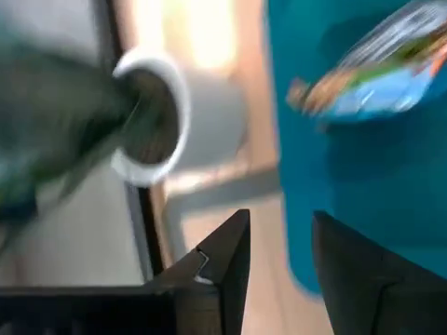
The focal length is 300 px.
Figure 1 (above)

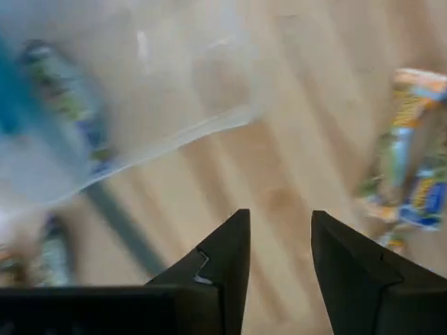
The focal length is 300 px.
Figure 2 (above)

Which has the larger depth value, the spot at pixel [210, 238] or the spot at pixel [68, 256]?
the spot at pixel [68, 256]
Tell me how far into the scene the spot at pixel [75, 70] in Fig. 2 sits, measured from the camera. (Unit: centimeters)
28.8 centimetres
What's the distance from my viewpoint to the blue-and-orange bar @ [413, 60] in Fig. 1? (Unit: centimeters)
14.9 centimetres
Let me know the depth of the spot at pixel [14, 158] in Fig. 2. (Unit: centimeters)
31.4 centimetres
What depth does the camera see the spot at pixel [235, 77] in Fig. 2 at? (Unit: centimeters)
27.5 centimetres
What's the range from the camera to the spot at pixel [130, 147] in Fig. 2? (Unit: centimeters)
30.0 centimetres
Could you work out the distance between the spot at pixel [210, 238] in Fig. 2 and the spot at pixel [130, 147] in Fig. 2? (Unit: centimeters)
23.9 centimetres
